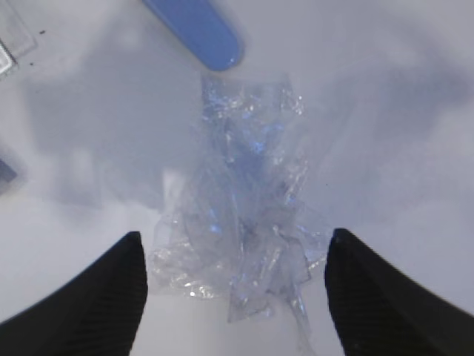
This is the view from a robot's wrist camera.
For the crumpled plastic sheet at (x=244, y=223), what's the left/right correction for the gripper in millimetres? 4 millimeters right.
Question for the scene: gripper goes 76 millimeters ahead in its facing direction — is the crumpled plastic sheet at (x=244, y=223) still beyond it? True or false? False.
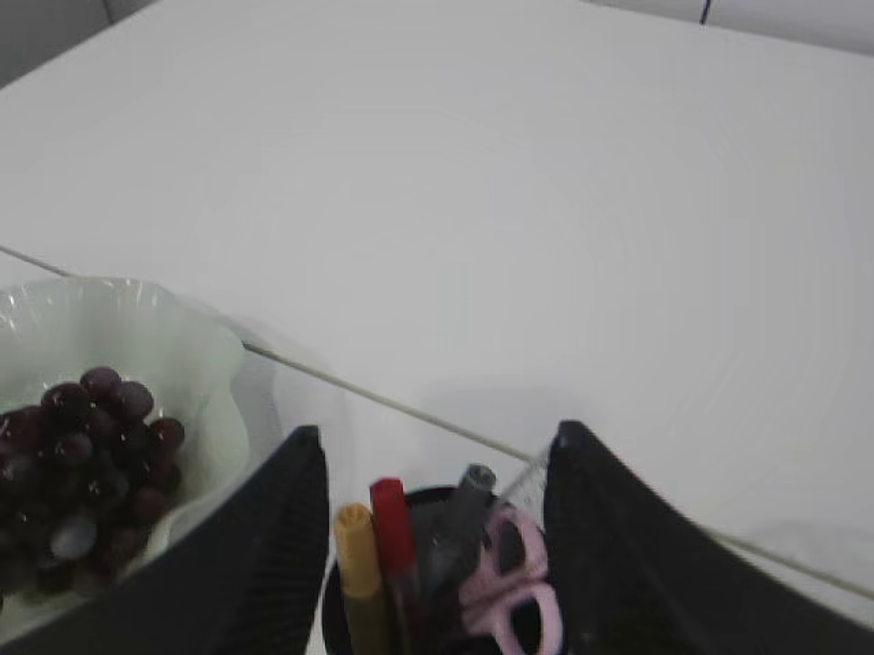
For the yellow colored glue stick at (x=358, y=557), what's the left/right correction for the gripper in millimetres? 23 millimeters left.
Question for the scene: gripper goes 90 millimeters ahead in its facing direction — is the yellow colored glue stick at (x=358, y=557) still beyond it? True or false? False.
